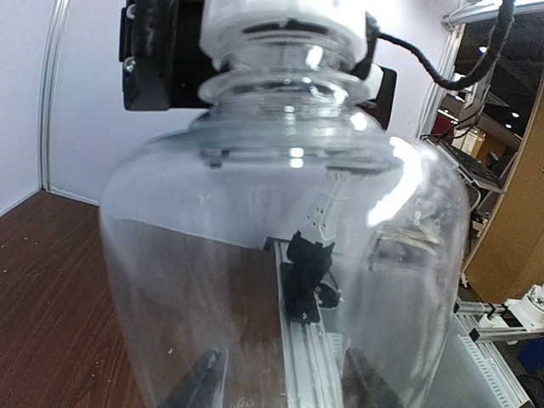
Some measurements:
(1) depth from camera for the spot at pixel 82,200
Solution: 66.0 centimetres.
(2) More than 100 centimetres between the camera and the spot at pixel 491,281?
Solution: Yes.
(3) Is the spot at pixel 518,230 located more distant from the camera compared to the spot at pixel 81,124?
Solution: Yes.
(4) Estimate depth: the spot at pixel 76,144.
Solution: 64.4 centimetres.
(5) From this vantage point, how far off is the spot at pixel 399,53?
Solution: 59.2 centimetres.
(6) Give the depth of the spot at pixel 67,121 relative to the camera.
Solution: 61.5 centimetres.
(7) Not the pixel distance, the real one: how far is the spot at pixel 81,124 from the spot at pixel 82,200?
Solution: 20.8 centimetres.
